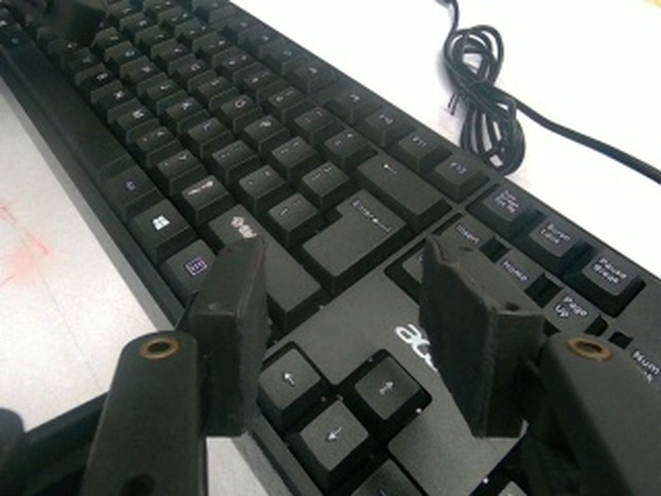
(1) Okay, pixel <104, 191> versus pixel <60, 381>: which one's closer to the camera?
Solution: Pixel <60, 381>, I think.
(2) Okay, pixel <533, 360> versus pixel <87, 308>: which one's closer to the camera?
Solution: Pixel <533, 360>, I think.
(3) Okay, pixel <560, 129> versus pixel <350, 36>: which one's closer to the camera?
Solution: Pixel <560, 129>, I think.
